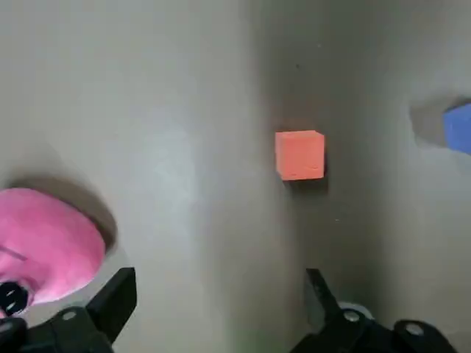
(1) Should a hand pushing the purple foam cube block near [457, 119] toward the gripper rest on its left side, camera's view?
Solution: no
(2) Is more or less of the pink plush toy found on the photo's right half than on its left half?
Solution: less
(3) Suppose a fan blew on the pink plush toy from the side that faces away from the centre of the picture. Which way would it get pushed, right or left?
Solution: right
